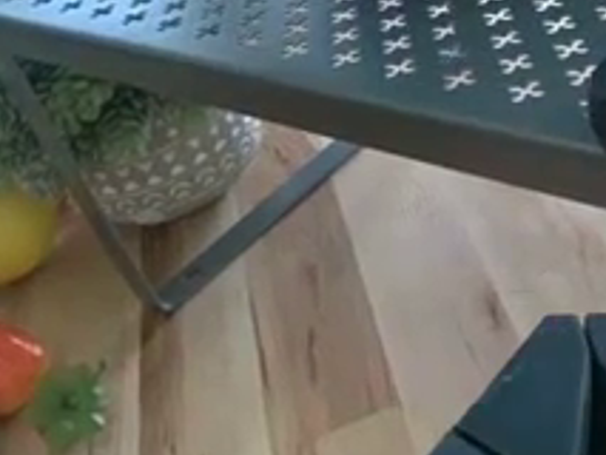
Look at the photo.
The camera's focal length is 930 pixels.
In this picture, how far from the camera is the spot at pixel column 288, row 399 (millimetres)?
About 324 mm from the camera.

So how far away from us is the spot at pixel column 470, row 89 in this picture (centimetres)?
I'd estimate 17.4 cm.

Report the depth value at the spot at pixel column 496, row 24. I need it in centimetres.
Estimated at 19.1 cm.

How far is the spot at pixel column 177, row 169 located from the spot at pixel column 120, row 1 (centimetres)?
I'd say 13.3 cm.

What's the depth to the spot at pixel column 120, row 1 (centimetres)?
27.0 cm from the camera.

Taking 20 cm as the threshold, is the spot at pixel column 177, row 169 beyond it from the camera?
Yes

